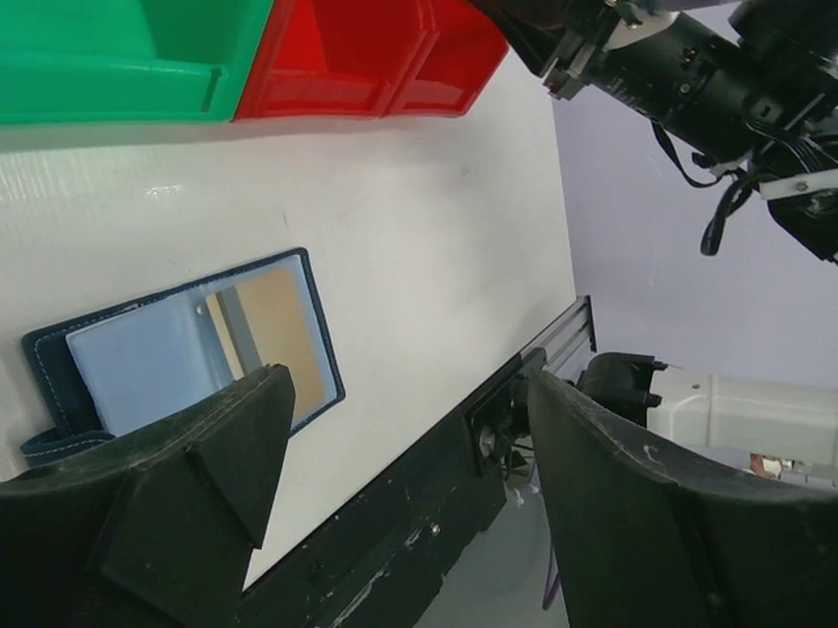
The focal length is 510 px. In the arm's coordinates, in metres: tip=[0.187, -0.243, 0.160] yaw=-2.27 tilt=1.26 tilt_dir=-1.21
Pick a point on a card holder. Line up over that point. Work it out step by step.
Card holder: at (118, 366)
Going straight down, the gripper lands at: (151, 368)
Gap right in the picture ≈ -0.015 m
Gap up in the picture ≈ 0.001 m
Picture right, in the arm's axes = (cos(yaw), sin(yaw)) = (cos(-2.27), sin(-2.27)) = (-0.644, -0.765)
Picture up, in the arm's axes = (-sin(yaw), cos(yaw)) = (0.765, -0.644)
Move = gap right × picture right + gap up × picture up = -0.015 × (-0.644, -0.765) + 0.001 × (0.765, -0.644) = (0.010, 0.011) m
New position = tip + move = (0.187, -0.243) + (0.010, 0.011) = (0.197, -0.232) m
Distance to move = √(0.010² + 0.011²) = 0.015 m
Already lined up (within 0.02 m)? 0.015 < 0.02, so yes
